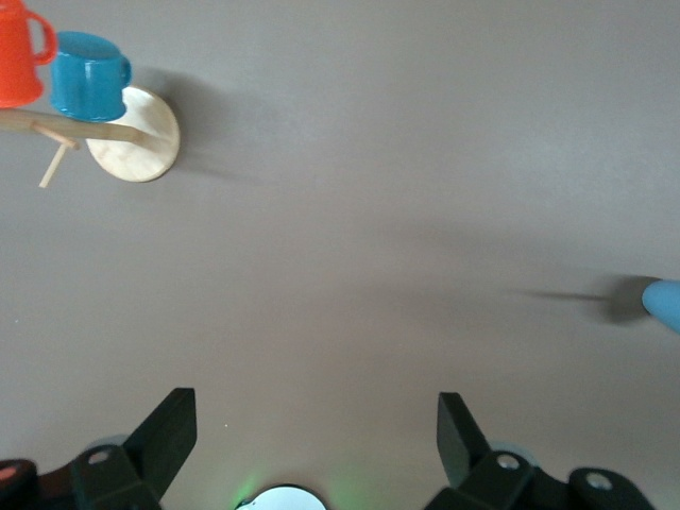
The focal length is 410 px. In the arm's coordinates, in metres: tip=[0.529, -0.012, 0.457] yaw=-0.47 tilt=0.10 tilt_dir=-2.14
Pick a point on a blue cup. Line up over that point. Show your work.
Blue cup: at (90, 69)
Going straight down, the gripper lands at: (339, 242)
Offset right in the picture ≈ -0.249 m
Offset up in the picture ≈ 0.211 m
Picture right, in the arm's axes = (cos(yaw), sin(yaw)) = (cos(-0.47), sin(-0.47)) = (0.892, -0.453)
Picture up, in the arm's axes = (-sin(yaw), cos(yaw)) = (0.453, 0.892)
Move = offset right × picture right + offset up × picture up = -0.249 × (0.892, -0.453) + 0.211 × (0.453, 0.892) = (-0.127, 0.301) m
Goal = tip + move = (0.529, -0.012) + (-0.127, 0.301) = (0.402, 0.289) m
Length of the move = √((-0.127)² + 0.301²) = 0.327 m
Lined up already (within 0.02 m)? 0.327 ≥ 0.02, so no
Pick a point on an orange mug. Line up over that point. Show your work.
Orange mug: at (19, 84)
Going straight down, the gripper lands at: (339, 242)
Offset right in the picture ≈ -0.245 m
Offset up in the picture ≈ 0.174 m
Picture right, in the arm's axes = (cos(yaw), sin(yaw)) = (cos(-0.47), sin(-0.47)) = (0.892, -0.453)
Picture up, in the arm's axes = (-sin(yaw), cos(yaw)) = (0.453, 0.892)
Move = offset right × picture right + offset up × picture up = -0.245 × (0.892, -0.453) + 0.174 × (0.453, 0.892) = (-0.140, 0.266) m
Goal = tip + move = (0.529, -0.012) + (-0.140, 0.266) = (0.389, 0.254) m
Length of the move = √((-0.140)² + 0.266²) = 0.301 m
Lined up already (within 0.02 m)? 0.301 ≥ 0.02, so no
